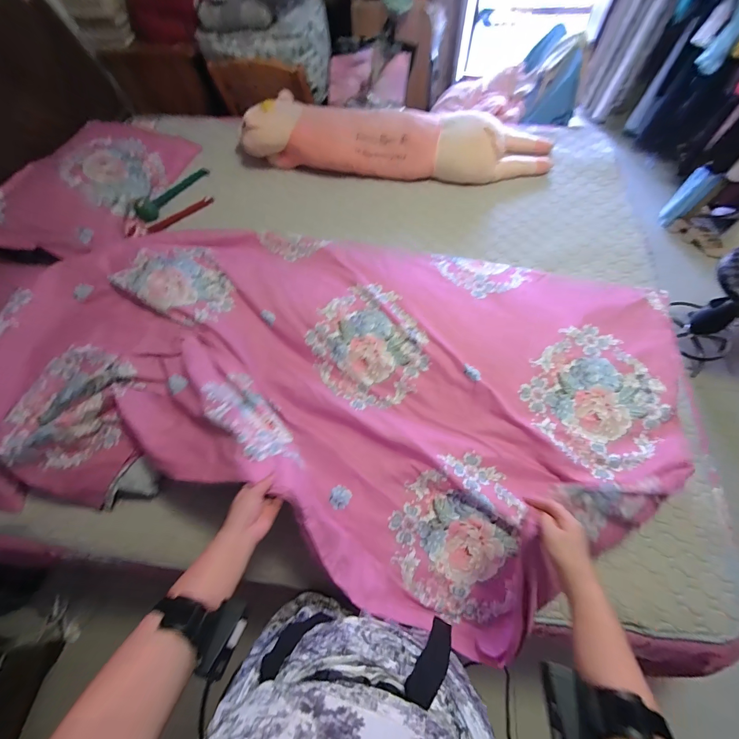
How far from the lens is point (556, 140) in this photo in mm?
1283

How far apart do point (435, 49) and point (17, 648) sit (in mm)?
2948

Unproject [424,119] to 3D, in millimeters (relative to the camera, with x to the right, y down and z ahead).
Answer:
(194, -886, 1166)

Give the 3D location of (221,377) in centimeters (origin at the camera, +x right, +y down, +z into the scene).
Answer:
(-38.2, 2.1, 85.1)

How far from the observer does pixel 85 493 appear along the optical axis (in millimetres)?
895

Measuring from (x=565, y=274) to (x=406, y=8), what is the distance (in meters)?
1.325

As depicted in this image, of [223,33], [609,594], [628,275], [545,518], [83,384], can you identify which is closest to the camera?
[545,518]

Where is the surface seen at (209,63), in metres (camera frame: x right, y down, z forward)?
(-0.642, -1.231, 1.324)

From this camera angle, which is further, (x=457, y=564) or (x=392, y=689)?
(x=457, y=564)

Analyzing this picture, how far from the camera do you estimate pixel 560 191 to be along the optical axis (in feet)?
3.845

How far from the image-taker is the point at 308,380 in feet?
3.044

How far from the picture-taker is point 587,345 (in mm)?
872

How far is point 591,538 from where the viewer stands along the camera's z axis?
1.930ft

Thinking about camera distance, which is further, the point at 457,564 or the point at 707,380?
the point at 707,380

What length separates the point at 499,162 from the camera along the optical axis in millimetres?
1167

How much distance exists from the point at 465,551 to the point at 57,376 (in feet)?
3.644

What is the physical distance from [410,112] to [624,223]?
822 millimetres

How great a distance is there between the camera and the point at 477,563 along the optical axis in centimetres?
73.3

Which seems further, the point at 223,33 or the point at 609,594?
the point at 223,33

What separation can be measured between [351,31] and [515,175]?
101.8 centimetres

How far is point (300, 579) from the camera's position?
0.814m

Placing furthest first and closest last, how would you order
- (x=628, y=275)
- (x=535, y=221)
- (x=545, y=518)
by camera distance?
1. (x=535, y=221)
2. (x=628, y=275)
3. (x=545, y=518)

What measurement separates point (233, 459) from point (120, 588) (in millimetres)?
1358
